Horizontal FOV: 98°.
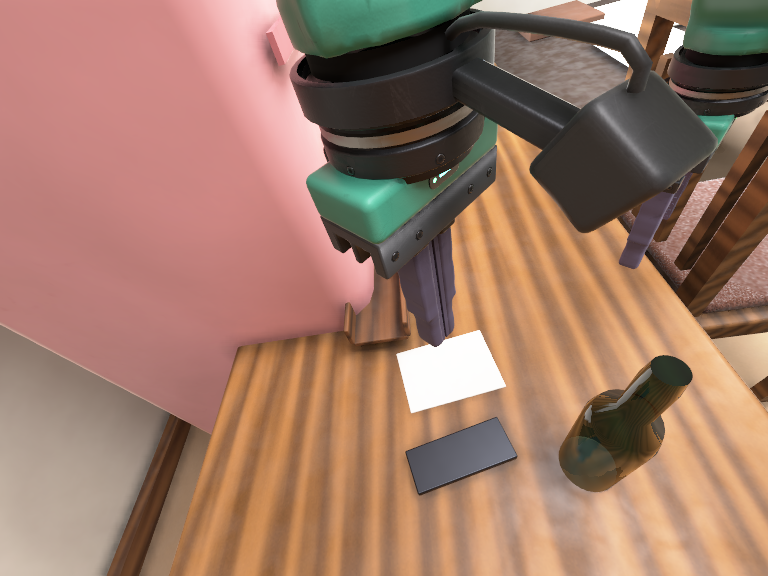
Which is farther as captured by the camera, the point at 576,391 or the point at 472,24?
the point at 576,391

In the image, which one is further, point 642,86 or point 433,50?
point 433,50

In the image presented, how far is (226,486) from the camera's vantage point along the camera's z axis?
0.469 m

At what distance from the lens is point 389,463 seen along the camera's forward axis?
0.442 m

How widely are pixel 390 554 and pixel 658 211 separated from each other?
1.467 ft

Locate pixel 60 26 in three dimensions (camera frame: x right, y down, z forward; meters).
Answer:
(-0.258, -0.208, 0.266)

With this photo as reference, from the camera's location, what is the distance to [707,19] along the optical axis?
22.6 cm

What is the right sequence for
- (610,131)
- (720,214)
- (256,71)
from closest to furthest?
1. (610,131)
2. (256,71)
3. (720,214)

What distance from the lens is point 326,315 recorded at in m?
0.564

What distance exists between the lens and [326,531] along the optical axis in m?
0.408

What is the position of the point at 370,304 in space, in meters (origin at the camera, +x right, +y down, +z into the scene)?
(-0.024, 0.029, 0.585)

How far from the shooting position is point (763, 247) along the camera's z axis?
30.51 inches

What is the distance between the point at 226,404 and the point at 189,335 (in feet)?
0.478

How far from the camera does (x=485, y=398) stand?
1.536 feet

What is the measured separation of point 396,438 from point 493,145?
412mm

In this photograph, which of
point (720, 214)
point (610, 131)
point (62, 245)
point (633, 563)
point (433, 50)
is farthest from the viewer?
point (720, 214)

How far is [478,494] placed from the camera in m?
0.398

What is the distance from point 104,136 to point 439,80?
389 mm

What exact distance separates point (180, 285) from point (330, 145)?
474 mm

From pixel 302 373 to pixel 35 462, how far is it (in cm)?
100.3

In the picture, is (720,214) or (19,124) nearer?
(19,124)

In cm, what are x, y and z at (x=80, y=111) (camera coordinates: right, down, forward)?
(-28.5, -16.6, 31.4)

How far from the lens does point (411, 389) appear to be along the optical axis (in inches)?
19.58
